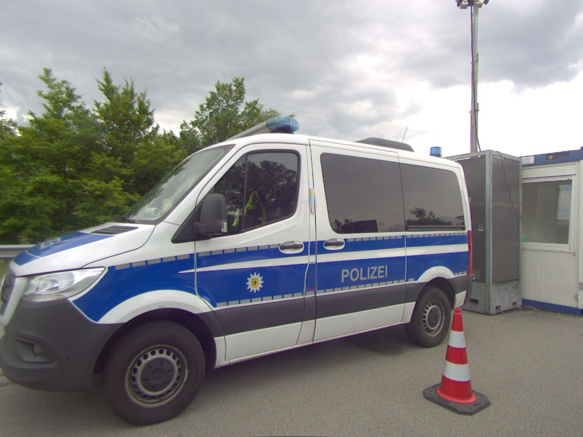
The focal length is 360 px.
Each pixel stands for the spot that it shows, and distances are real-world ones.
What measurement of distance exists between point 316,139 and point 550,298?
5.71m

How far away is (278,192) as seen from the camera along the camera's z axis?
11.9 ft

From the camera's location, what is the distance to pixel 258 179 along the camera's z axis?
456 centimetres

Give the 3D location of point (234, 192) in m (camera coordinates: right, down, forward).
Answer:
(-0.73, -0.32, 4.59)

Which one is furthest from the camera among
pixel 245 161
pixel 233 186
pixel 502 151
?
pixel 502 151

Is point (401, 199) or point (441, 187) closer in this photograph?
point (401, 199)

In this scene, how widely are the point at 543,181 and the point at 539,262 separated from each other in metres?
1.51

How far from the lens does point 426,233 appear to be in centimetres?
438

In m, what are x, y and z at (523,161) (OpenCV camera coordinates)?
(4.39, -1.03, 6.76)

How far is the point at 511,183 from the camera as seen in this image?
657 cm

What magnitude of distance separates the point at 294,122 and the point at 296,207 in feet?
2.53

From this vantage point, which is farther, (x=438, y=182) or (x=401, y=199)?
(x=438, y=182)

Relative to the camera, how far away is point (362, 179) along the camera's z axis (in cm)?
364

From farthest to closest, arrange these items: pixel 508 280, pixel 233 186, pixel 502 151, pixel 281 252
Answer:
pixel 508 280 > pixel 502 151 > pixel 233 186 > pixel 281 252

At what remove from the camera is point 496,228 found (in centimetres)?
630

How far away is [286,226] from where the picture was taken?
3.23m

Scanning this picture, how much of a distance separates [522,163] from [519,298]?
2.47m

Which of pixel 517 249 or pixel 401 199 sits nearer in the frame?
pixel 401 199

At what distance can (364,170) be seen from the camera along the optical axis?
3.71 metres

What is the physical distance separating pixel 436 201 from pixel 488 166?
2.44 meters

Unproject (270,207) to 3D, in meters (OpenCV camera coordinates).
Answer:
(-0.21, -0.11, 3.67)

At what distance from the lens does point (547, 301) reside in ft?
21.1

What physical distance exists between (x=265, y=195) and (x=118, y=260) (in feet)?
7.17
